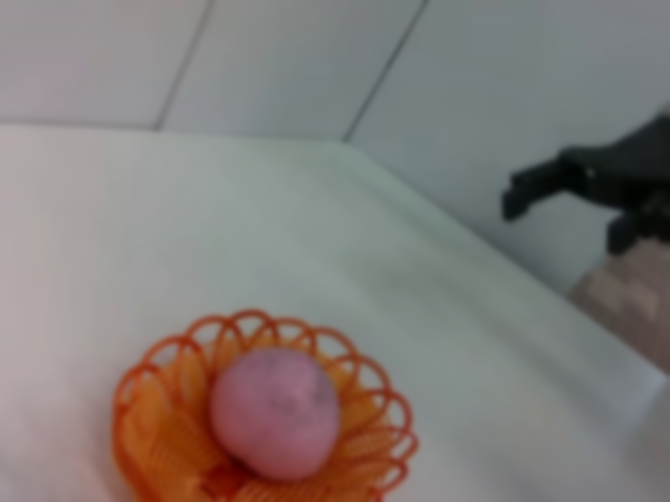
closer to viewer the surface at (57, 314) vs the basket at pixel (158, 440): The basket at pixel (158, 440).
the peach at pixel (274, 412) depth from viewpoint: 27.7 cm.
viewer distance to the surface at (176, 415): 29.1 cm.
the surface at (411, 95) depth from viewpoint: 89.2 cm.
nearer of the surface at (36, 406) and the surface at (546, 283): The surface at (36, 406).
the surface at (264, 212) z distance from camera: 58.0 cm.
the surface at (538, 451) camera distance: 46.3 cm.
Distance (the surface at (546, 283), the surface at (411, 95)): 31.7 cm.
